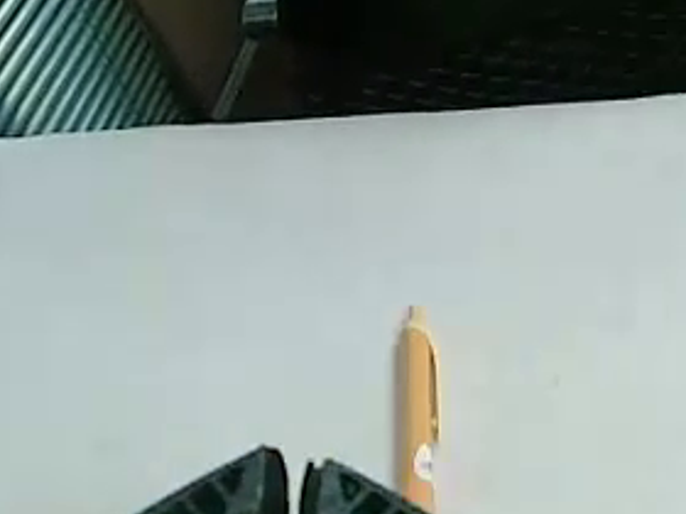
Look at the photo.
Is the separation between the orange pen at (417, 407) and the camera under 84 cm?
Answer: yes
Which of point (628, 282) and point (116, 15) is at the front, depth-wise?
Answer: point (628, 282)
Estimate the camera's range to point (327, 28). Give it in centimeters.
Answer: 74.6 cm
